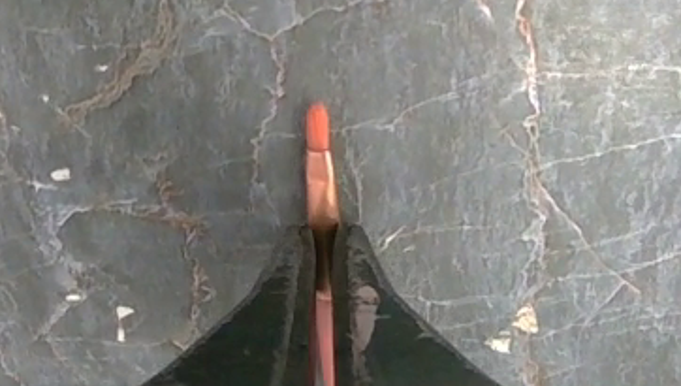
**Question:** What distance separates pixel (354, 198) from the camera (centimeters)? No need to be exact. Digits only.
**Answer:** 15

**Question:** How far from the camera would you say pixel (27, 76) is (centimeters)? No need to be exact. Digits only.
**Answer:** 14

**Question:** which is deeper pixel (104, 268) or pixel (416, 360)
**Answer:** pixel (104, 268)

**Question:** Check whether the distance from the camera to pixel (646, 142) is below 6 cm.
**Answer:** no

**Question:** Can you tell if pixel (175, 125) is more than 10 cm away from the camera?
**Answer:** yes

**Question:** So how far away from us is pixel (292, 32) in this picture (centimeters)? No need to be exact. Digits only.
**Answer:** 13

